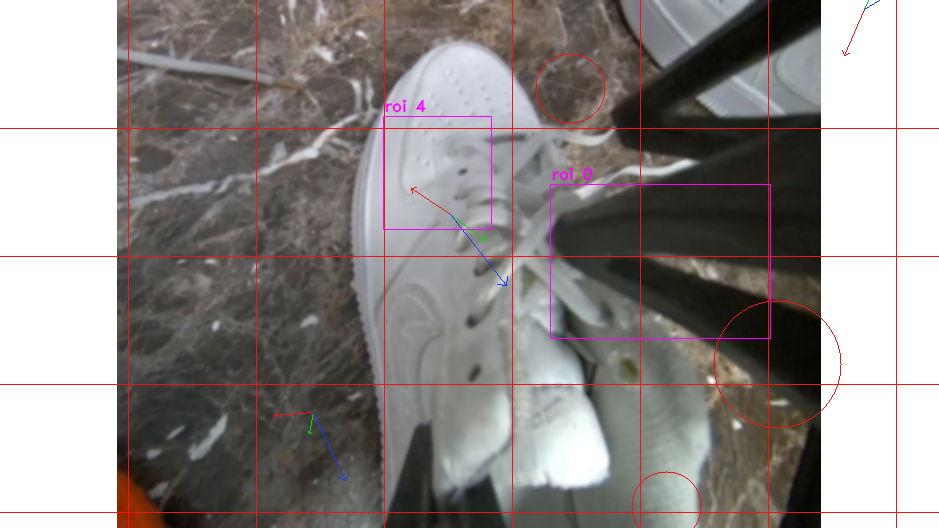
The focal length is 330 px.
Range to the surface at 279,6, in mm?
201
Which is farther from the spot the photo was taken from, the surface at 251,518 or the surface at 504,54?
surface at 504,54
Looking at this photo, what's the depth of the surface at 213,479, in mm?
132
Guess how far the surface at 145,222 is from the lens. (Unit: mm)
145
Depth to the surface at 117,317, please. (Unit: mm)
133
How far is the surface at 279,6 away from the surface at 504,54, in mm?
160
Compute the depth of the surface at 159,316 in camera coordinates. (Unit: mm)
138
